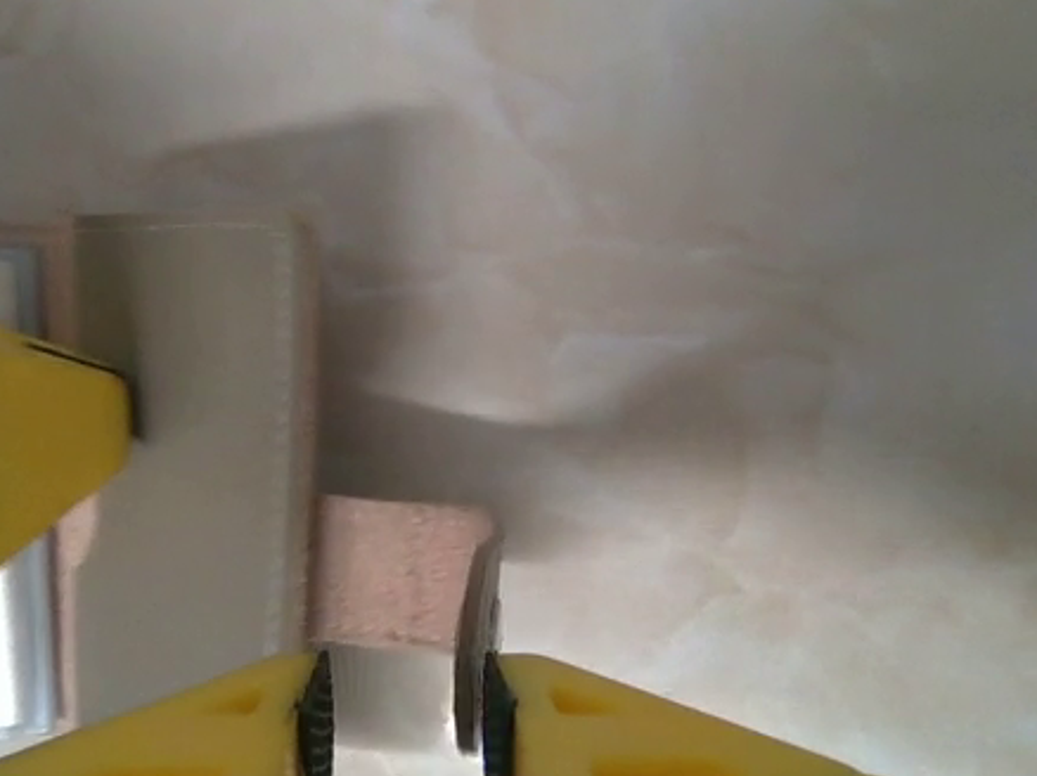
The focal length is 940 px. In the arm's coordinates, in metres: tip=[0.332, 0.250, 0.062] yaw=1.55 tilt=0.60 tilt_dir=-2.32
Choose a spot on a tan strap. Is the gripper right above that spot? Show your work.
Tan strap: at (398, 578)
Going straight down, the gripper lands at: (563, 563)
Gap right in the picture: about -0.022 m
Gap up in the picture: about -0.002 m
Picture right, in the arm's axes = (cos(yaw), sin(yaw)) = (cos(1.55), sin(1.55)) = (0.021, 1.000)
Picture up, in the arm's axes = (-sin(yaw), cos(yaw)) = (-1.000, 0.021)
Move = gap right * picture right + gap up * picture up = -0.022 * (0.021, 1.000) + (-0.002) * (-1.000, 0.021) = (0.002, -0.022) m
Target = tip + move = (0.332, 0.250) + (0.002, -0.022) = (0.334, 0.228) m
Distance to move = sqrt(0.002^2 + (-0.022)^2) = 0.022 m
Lined up (within 0.02 m)? 0.022 >= 0.02, so no
